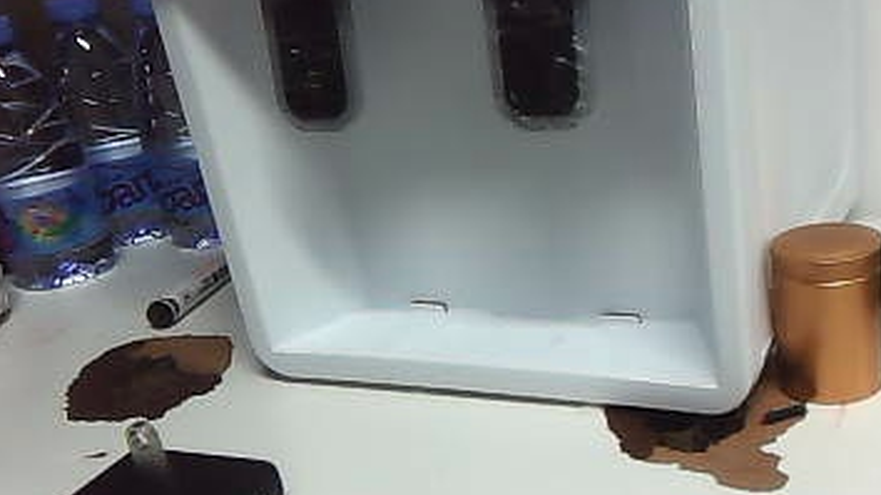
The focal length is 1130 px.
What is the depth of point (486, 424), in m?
0.49
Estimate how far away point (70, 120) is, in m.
0.72
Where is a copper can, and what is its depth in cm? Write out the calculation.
Pixel: (825, 284)
Edges: (826, 225), (826, 401)
Apparent size = 401 - 225 = 176 px
Real size ≈ 7.4 cm
Depth = focal length * real size / apparent size = 1130 * 7.4 / 176 = 47.5 cm
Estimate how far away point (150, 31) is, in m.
0.72
